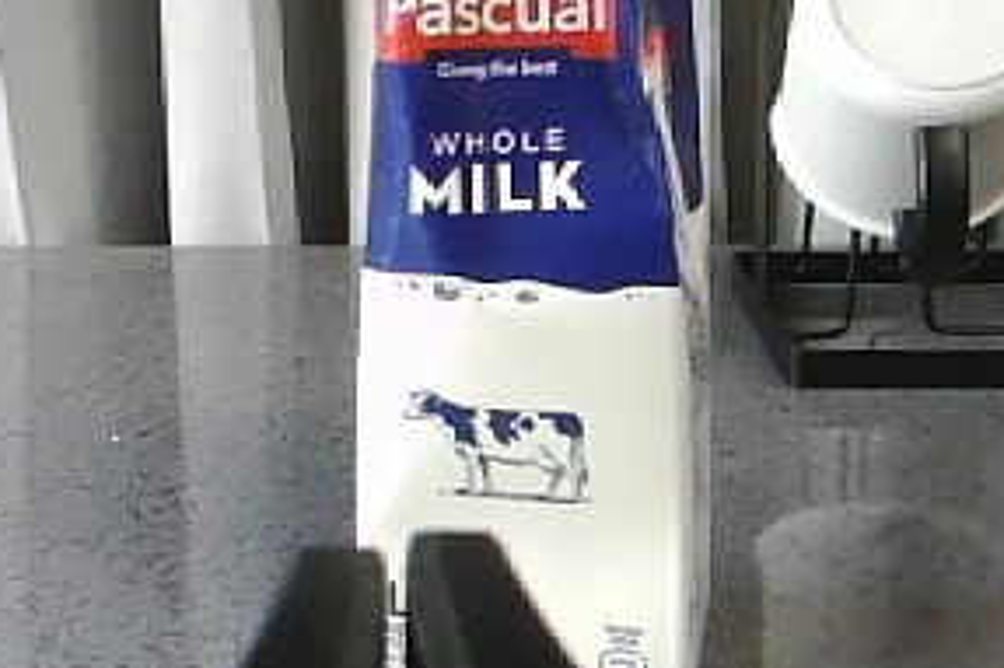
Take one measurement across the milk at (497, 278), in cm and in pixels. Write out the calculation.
Actual span ≈ 6.9 cm
Edge pixels: (363, 276), (695, 283)
Apparent span = sqrt((695 - 363)^2 + (283 - 276)^2) = 332 px
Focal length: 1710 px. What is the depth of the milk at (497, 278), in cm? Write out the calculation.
Distance = focal length * actual span / apparent span = 1710 * 6.9 / 332 = 35.5 cm
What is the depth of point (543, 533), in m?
0.368
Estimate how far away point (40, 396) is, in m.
0.604
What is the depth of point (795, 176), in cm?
61.6
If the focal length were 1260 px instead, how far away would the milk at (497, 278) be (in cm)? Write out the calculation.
Distance = focal length * actual span / apparent span = 1260 * 6.9 / 332 = 26.2 cm
